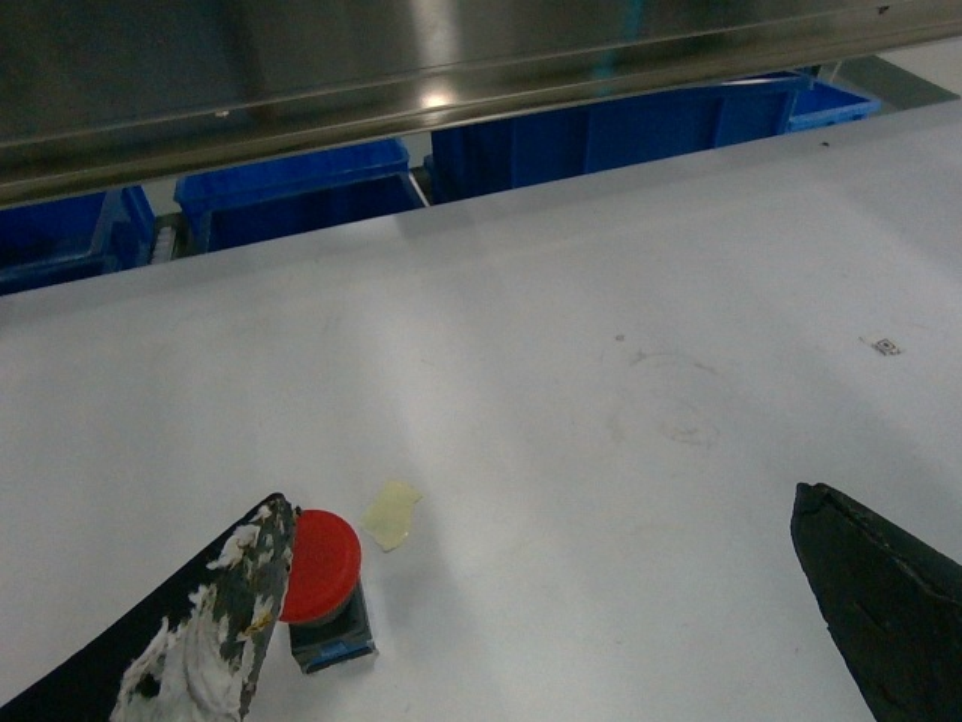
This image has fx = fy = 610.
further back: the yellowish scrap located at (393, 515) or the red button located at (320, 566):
The yellowish scrap
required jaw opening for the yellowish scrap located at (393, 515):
2.3 cm
